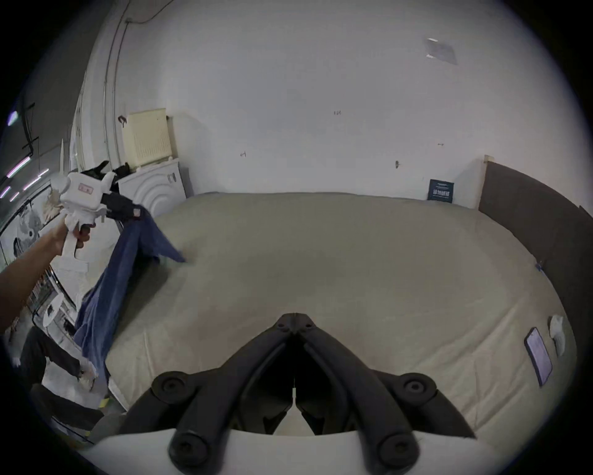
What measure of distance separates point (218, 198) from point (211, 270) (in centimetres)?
76.6

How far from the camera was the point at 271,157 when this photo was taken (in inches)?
41.08

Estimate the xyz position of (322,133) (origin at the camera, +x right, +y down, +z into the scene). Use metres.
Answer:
(0.147, -0.590, 0.878)

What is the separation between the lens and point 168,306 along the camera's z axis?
0.33m

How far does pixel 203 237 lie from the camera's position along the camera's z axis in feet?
1.99

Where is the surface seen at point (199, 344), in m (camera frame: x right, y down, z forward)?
(-0.180, 0.197, 0.255)

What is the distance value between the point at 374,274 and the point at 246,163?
1.09m

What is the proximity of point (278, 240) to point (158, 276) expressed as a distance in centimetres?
40.2

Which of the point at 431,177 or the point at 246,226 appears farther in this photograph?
the point at 431,177

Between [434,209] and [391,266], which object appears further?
[434,209]

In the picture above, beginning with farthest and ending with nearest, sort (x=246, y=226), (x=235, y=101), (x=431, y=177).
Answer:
1. (x=235, y=101)
2. (x=431, y=177)
3. (x=246, y=226)

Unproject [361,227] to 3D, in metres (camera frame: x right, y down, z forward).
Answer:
(0.227, -0.037, 0.583)

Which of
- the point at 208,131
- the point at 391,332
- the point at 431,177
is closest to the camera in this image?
the point at 391,332

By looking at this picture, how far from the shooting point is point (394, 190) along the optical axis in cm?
90.0

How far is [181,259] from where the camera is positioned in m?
0.48

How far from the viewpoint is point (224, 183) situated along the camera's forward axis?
1258 mm

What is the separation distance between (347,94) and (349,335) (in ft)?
3.48

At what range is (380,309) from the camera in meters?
0.30

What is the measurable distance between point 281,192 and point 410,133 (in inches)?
33.87

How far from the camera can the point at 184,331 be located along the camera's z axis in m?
0.28

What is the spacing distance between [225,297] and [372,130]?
3.302ft

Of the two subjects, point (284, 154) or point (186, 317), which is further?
point (284, 154)

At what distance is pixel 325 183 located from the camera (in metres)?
1.02
